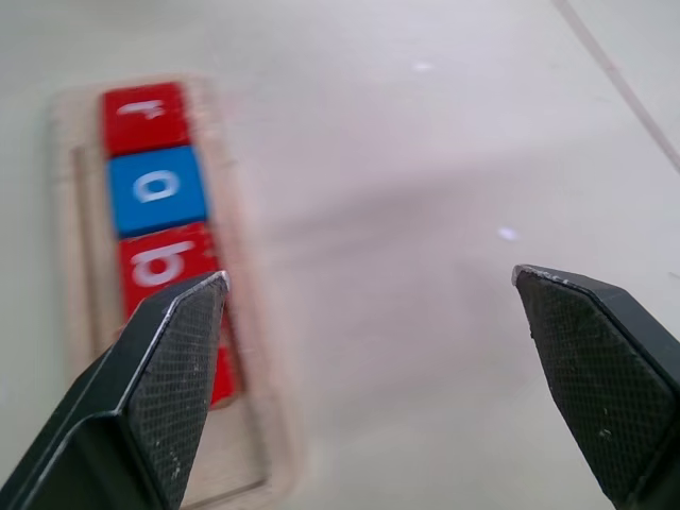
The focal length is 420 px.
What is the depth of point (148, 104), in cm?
16.4
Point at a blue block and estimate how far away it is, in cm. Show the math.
Location: (154, 185)
Opposite edges: (112, 199), (200, 182)
Size in pixels = sqrt((200 - 112)^2 + (199 - 182)^2) = 90 px
True size ≈ 3.1 cm
Depth = focal length * true size / size in pixels = 420 * 3.1 / 90 = 14.5 cm
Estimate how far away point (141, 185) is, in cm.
14.9
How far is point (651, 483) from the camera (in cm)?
6.1
